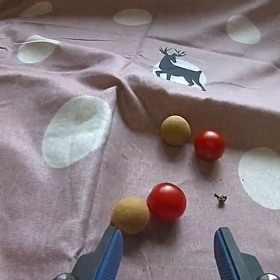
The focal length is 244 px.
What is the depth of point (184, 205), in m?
0.175
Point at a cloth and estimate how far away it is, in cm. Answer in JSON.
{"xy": [12, 171], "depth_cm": 16.9}
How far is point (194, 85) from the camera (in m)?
0.281
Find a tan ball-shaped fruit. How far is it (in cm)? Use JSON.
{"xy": [131, 215], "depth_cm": 15.8}
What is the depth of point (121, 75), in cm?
21.6
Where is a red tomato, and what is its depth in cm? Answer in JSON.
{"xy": [167, 201], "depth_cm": 16.9}
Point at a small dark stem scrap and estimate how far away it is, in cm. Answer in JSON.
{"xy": [220, 198], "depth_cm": 20.0}
